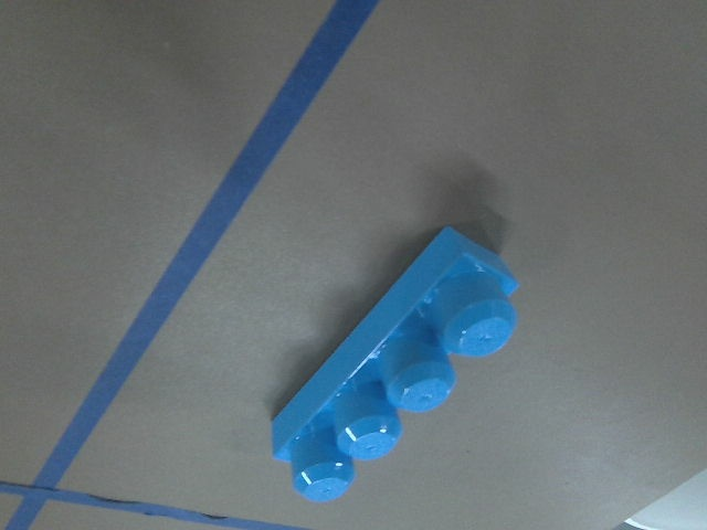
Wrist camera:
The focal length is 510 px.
<question>How much distance lies between the spot at pixel (21, 97) and the spot at pixel (593, 383), point to point? I need it in centimeters.</question>
<answer>28.5cm.</answer>
<question>How much distance lies between the spot at pixel (172, 267) and the spot at pixel (154, 231), point to point? I need it in centimeters.</question>
<answer>1.6cm.</answer>
<question>How much distance lies between the spot at pixel (521, 431) and the spot at pixel (359, 83), point to point? I need it in centimeters.</question>
<answer>22.5cm.</answer>
<question>Now determine: the spot at pixel (154, 231) or the spot at pixel (21, 97), which is farther from the camera?</question>
<answer>The spot at pixel (154, 231).</answer>
